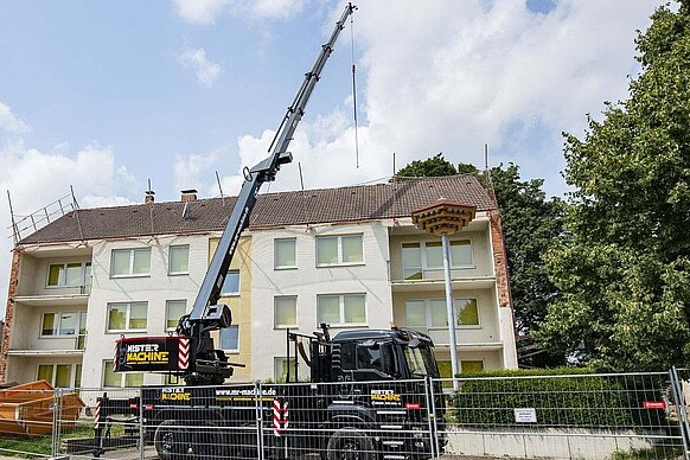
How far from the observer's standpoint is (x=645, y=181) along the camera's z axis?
1031cm

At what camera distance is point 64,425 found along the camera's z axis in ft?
52.9

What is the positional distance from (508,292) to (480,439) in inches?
491

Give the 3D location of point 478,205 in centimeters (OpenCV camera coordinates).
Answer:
(606, -111, 2763)

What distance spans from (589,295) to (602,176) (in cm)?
229

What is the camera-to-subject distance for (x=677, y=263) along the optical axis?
9.91 m

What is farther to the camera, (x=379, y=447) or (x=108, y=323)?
(x=108, y=323)

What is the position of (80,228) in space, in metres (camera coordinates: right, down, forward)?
(-14.29, -0.09, 31.16)

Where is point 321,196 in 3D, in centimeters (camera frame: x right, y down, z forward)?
(-125, -179, 3138)

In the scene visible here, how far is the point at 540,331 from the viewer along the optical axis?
12887 mm

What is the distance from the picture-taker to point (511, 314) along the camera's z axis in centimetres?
2535

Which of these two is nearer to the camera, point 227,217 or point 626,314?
point 626,314

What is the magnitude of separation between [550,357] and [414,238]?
9575 millimetres

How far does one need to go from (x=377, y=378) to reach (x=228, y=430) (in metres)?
3.21

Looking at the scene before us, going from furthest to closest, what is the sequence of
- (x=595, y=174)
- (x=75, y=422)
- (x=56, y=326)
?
(x=56, y=326) → (x=75, y=422) → (x=595, y=174)

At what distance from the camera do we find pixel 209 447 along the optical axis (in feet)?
39.6

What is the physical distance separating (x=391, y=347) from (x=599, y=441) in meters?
4.53

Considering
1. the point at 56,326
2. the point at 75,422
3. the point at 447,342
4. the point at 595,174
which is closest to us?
the point at 595,174

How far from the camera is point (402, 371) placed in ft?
40.0

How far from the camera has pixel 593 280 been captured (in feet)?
38.0

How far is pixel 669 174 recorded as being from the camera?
33.2 feet

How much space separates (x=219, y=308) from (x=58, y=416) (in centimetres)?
513
